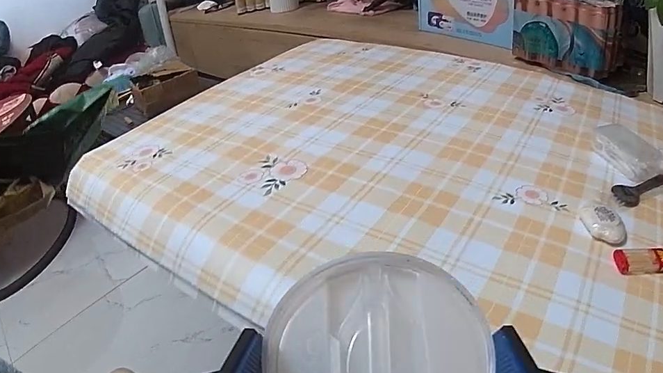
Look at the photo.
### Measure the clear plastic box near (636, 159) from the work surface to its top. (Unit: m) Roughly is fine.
0.03 metres.

